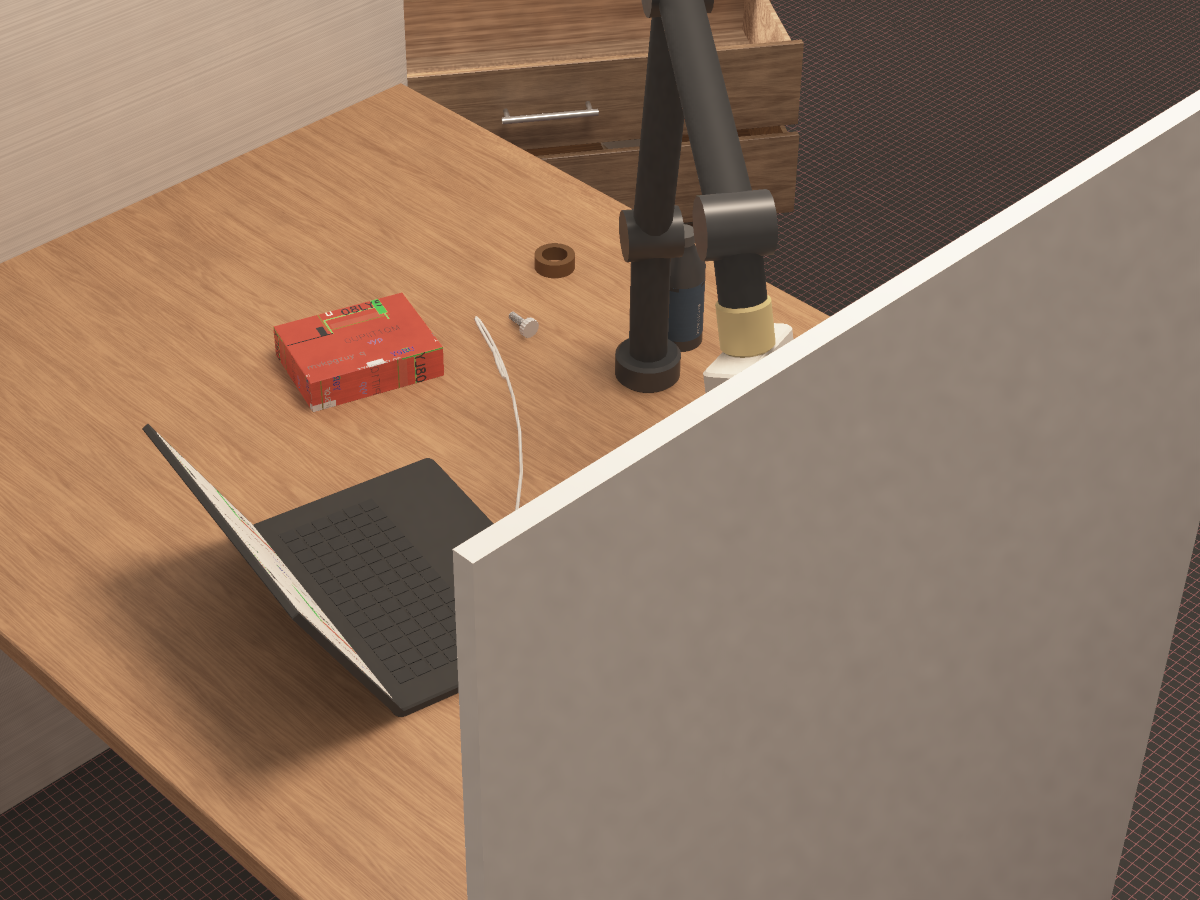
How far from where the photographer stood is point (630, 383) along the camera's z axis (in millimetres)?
2541

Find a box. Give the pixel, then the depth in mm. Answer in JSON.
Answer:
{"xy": [358, 351], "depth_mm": 2534}

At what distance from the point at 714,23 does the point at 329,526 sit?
1683 mm

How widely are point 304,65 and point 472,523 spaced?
892 millimetres

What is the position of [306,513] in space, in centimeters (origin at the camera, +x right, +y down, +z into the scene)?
(-31.3, 6.8, 235.5)

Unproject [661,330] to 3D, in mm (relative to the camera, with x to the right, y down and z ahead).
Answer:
(70, -136, 2512)

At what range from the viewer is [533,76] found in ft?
11.047

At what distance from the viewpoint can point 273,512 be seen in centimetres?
237.5

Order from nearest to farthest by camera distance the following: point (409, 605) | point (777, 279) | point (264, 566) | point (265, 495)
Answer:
point (264, 566), point (409, 605), point (265, 495), point (777, 279)

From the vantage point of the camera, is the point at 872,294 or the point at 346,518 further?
the point at 346,518

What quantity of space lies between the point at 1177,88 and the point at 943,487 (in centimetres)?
325.7

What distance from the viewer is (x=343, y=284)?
2.714m

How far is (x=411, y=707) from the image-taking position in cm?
213.4

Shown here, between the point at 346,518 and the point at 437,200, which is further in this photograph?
the point at 437,200

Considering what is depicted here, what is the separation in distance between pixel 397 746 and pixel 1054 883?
913mm

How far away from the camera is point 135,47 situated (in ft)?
8.991

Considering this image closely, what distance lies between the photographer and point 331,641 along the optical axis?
203.4 cm

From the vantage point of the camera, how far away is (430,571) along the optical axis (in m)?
2.283
